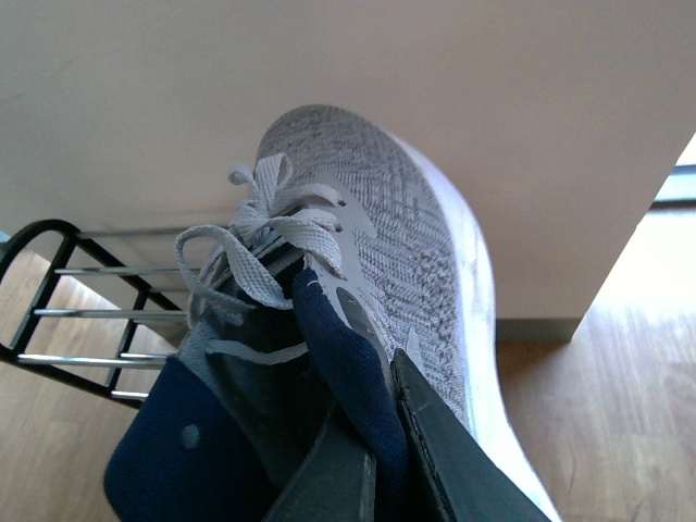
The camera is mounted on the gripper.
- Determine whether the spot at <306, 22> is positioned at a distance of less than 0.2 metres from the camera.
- No.
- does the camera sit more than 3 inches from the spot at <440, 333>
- Yes.
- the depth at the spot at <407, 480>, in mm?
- 71 millimetres.
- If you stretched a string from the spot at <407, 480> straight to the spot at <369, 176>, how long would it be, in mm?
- 115 millimetres.
